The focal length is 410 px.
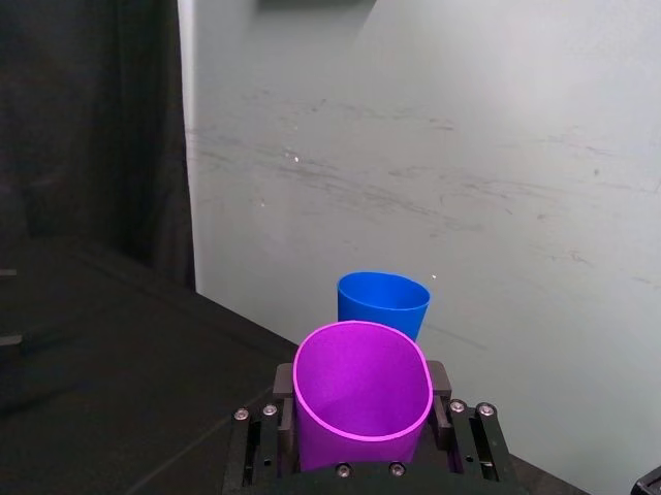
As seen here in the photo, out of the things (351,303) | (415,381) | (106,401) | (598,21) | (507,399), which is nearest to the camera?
(415,381)

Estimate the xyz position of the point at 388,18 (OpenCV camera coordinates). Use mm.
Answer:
(92, -362, 633)

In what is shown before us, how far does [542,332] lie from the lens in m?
0.594

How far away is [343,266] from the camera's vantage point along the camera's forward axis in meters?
0.792

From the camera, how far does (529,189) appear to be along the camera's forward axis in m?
0.563

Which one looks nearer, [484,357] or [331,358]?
[331,358]

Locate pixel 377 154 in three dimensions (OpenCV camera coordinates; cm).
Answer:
(8.1, -16.1, 69.5)

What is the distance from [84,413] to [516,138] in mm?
601

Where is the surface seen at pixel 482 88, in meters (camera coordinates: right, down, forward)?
(0.216, -0.227, 0.572)

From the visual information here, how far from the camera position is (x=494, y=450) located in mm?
125

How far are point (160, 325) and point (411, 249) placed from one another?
408 mm

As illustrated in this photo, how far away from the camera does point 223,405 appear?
1.312ft

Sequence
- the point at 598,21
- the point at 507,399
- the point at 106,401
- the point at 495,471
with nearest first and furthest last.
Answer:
the point at 495,471 → the point at 106,401 → the point at 598,21 → the point at 507,399

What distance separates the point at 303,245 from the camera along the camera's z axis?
0.845 m

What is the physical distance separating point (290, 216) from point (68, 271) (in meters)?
0.406

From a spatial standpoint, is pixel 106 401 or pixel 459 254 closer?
pixel 106 401

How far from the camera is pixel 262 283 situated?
0.944 metres

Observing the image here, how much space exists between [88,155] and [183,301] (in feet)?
1.338

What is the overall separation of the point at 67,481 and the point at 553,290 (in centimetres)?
59.2

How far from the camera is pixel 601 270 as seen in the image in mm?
531

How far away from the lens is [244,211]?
93.2 centimetres

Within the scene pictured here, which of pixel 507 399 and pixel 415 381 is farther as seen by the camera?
pixel 507 399

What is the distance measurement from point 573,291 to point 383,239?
11.91 inches
